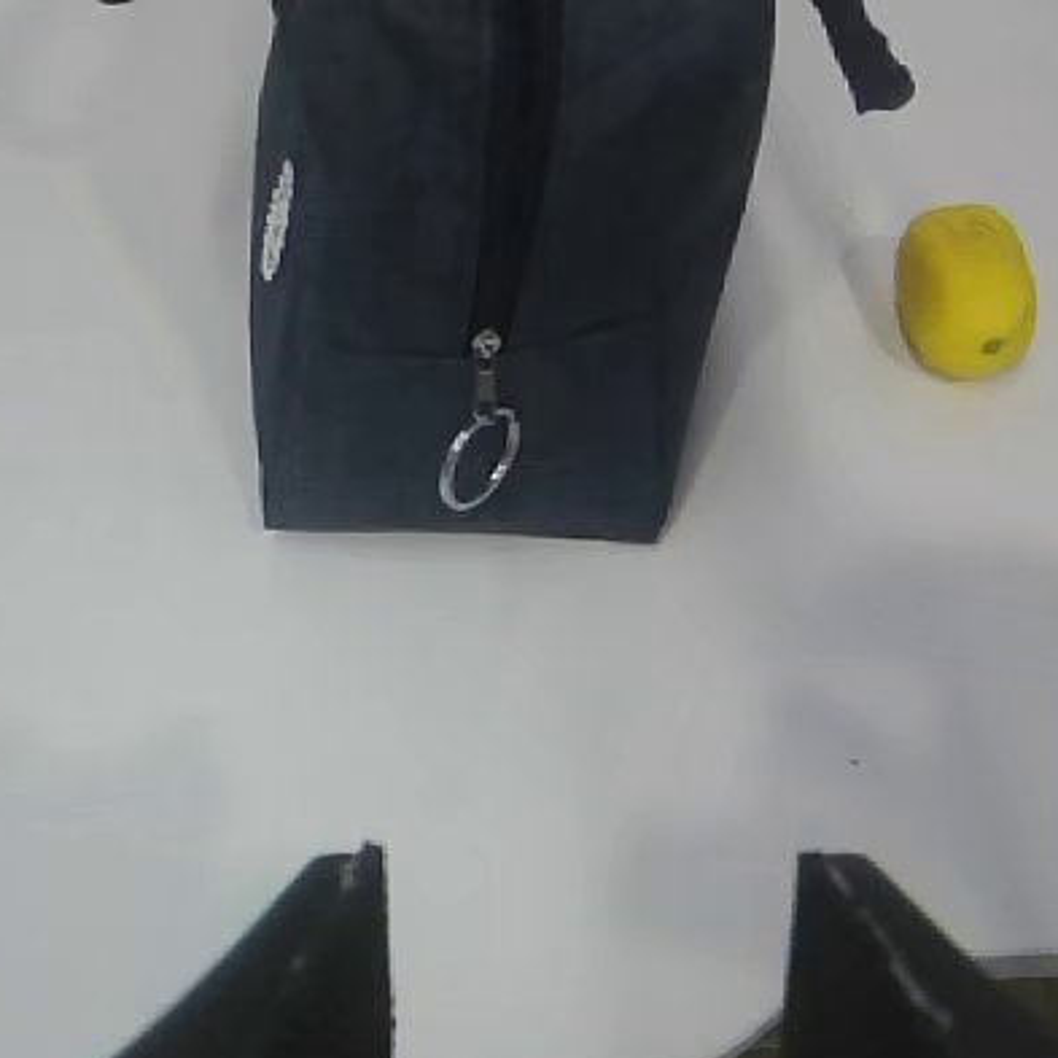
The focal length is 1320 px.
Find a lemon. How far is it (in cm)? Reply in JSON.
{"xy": [967, 286], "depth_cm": 46.9}
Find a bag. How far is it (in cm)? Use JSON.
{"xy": [499, 243], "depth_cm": 32.0}
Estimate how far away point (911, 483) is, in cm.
45.9
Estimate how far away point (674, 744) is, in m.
0.393
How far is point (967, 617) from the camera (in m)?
0.429
